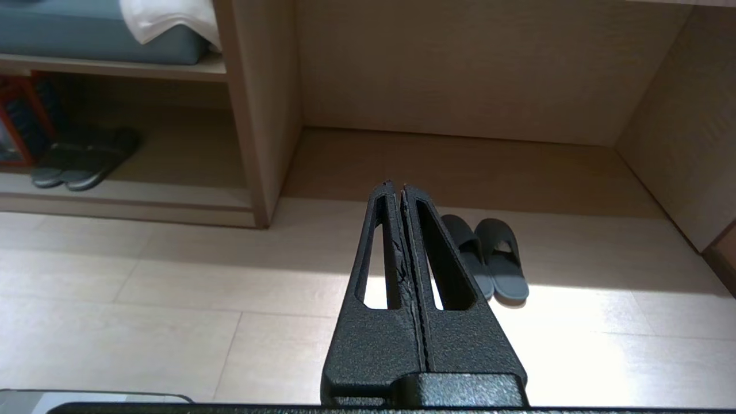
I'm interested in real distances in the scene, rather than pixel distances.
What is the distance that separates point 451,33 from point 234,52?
0.722m

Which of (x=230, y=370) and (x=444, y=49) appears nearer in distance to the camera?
(x=230, y=370)

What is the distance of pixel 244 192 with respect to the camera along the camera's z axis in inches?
39.19

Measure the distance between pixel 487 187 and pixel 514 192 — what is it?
86 millimetres

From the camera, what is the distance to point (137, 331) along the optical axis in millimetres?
769

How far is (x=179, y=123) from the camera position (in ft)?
4.011

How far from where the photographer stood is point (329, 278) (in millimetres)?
898

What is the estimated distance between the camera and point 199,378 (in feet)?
2.322

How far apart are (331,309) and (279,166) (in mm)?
452

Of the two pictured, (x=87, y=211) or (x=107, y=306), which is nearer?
(x=107, y=306)

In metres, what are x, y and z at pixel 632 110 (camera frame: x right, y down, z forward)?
(0.912, -0.335, 1.270)

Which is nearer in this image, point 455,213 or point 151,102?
point 455,213

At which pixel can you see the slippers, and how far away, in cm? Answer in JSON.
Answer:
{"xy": [489, 259], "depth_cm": 93.5}

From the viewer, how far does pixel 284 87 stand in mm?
1040

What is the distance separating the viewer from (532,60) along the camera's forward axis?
3.875 ft

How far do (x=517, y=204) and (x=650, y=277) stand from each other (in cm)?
37.9

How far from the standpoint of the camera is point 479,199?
3.720ft

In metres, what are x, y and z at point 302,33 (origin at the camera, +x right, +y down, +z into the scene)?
(-0.212, -0.548, 1.165)
